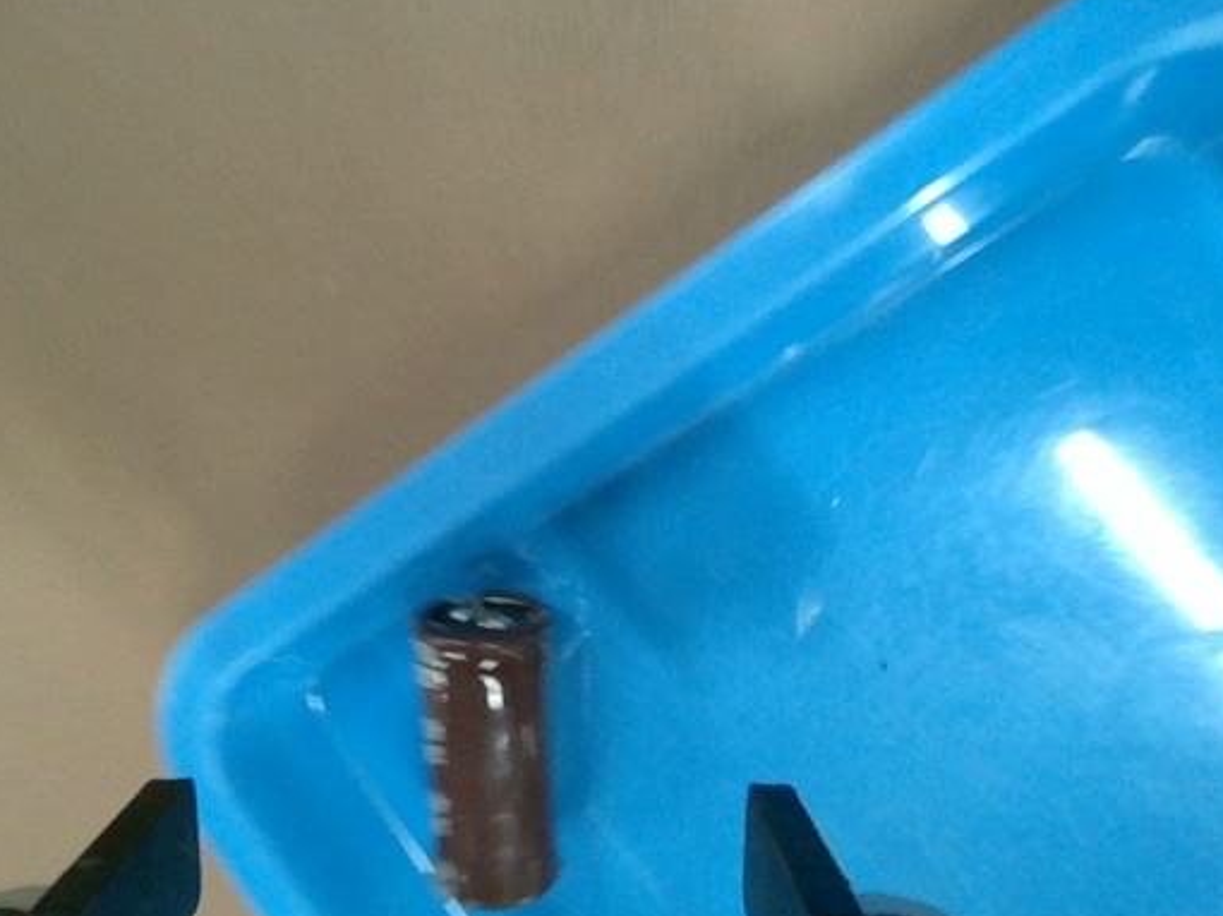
The estimated distance from the tray @ column 907, row 519 to the brown electrolytic capacitor @ column 488, row 749 is 9.3 centimeters.
Side to side, the width of the brown electrolytic capacitor is about 2.6 centimeters.
Along its longest axis, the brown electrolytic capacitor measures 6.5 centimeters.
